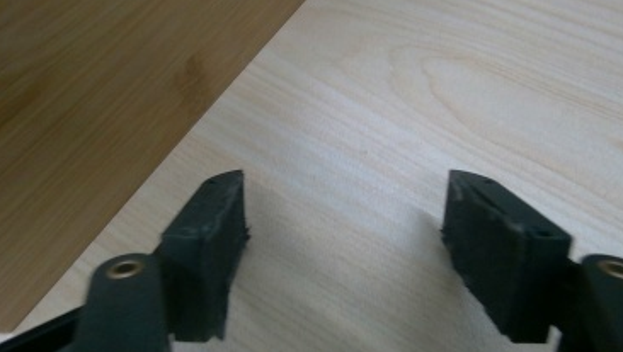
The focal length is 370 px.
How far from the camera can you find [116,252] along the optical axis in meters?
0.11

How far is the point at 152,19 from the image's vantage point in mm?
90

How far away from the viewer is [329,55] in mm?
139

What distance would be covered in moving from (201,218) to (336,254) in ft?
0.15

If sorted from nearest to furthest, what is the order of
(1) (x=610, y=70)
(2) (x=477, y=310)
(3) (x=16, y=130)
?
1. (3) (x=16, y=130)
2. (2) (x=477, y=310)
3. (1) (x=610, y=70)

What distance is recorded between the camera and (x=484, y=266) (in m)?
0.07

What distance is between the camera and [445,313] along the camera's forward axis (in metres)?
0.10

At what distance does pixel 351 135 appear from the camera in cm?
12.3

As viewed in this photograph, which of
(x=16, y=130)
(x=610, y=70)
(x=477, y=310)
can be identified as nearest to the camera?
(x=16, y=130)

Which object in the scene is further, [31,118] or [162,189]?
[162,189]

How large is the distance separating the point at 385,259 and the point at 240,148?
0.06 metres

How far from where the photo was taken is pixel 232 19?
0.12 m

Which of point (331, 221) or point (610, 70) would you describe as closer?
point (331, 221)

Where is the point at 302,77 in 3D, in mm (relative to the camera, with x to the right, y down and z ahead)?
(-3, -36, 135)

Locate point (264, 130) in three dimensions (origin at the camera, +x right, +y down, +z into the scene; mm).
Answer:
(-16, -15, 125)

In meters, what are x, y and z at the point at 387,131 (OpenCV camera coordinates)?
(0.025, -0.015, 0.124)

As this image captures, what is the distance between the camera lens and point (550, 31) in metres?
0.14

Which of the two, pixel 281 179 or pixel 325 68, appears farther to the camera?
pixel 325 68

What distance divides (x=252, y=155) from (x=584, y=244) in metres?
0.10

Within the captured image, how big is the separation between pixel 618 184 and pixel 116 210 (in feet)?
0.50

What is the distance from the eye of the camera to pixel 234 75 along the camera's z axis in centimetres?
13.3

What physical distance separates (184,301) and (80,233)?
0.06m

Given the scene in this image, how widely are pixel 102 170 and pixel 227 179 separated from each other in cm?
3.8
